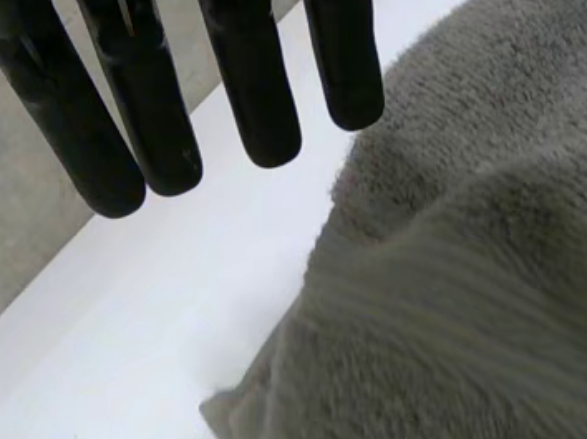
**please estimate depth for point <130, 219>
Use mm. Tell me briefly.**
514 mm or so.

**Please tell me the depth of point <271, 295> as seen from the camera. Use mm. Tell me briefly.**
Around 313 mm.

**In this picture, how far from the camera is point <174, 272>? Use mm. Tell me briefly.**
Close to 399 mm.

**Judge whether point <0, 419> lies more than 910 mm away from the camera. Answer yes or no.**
no

